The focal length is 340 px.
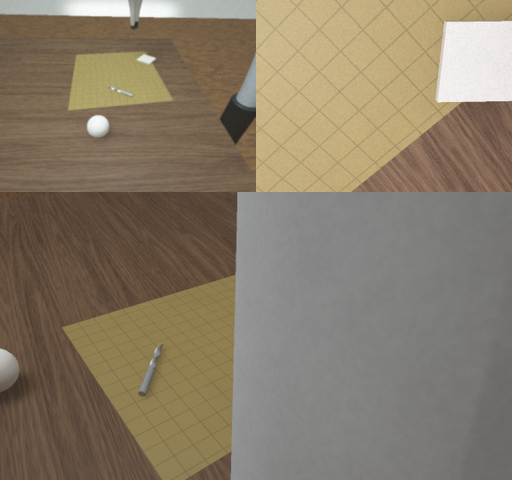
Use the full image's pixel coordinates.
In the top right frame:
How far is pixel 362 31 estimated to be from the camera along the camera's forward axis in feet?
0.900

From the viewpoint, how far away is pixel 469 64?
29.3 cm

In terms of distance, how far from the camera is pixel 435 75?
11.72 inches

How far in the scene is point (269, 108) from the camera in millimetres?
282

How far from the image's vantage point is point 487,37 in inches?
11.33

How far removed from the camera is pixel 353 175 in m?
0.318

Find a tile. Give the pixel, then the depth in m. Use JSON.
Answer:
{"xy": [482, 60], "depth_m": 0.294}
